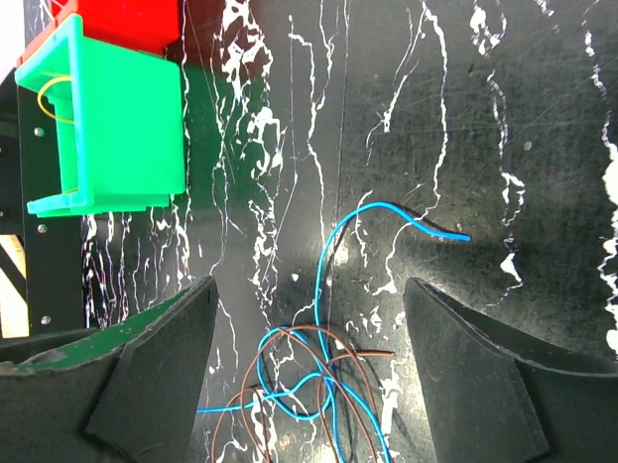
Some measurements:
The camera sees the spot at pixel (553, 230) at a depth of 14.8 centimetres.
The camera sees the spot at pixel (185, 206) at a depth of 31.7 centimetres.
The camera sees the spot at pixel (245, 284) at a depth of 27.2 centimetres.
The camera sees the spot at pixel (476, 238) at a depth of 16.7 centimetres.
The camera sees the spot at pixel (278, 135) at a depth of 24.3 centimetres.
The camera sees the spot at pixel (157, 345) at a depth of 9.2 centimetres.
